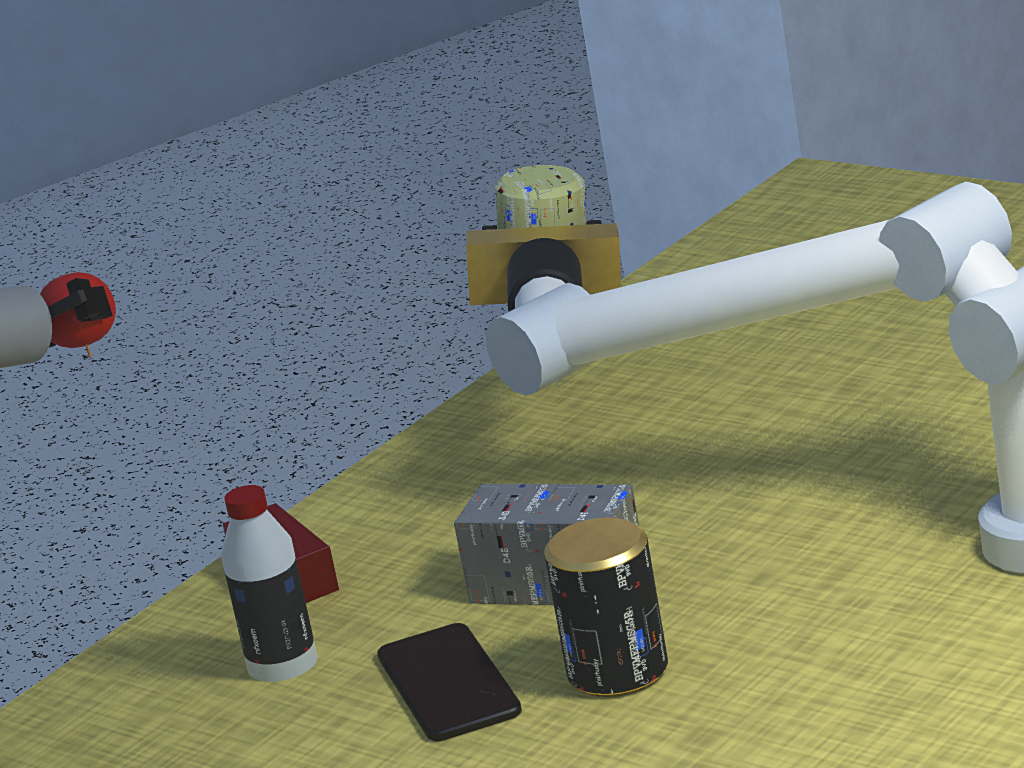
From where the picture was taken, the phone seen at 448,682 is about 8 feet away.
From where the picture was taken, the can seen at 606,606 is about 7 feet away.
The bottle seen at 265,589 lies at roughly 8 feet from the camera.
The scene depth at the spot at 533,368 is 8 feet.
